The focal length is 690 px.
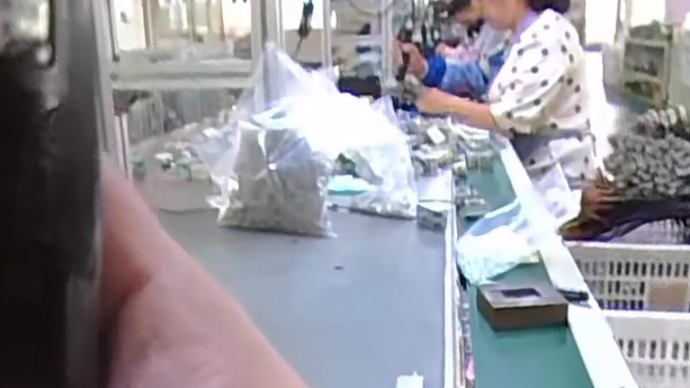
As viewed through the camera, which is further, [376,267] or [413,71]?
[413,71]

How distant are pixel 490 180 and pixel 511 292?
79.4 cm

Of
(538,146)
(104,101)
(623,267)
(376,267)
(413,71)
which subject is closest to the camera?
(376,267)

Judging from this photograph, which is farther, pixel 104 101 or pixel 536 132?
pixel 536 132

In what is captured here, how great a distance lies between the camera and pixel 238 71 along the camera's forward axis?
974mm

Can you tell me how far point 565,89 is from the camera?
5.788 feet

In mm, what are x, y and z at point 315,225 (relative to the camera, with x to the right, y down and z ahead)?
(-37, 40, 877)

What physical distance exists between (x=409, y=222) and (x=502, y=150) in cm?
70.3

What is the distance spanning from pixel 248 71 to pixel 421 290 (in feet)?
1.394

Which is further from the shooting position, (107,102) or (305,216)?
(107,102)

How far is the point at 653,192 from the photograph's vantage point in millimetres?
2370

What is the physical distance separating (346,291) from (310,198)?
0.194 metres

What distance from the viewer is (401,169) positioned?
1054 millimetres

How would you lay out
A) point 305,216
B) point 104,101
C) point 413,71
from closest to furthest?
point 305,216 → point 104,101 → point 413,71

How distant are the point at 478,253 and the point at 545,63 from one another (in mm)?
1002

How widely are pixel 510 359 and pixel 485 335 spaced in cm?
3.2

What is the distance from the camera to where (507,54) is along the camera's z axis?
1.758 metres

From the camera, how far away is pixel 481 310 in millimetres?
701

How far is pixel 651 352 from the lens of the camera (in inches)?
40.25

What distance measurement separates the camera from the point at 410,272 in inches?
29.75

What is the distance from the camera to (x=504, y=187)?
1.548m

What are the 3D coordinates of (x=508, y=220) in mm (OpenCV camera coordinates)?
(208, 34, 883)

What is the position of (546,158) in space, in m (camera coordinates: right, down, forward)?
(0.503, -0.090, 1.729)
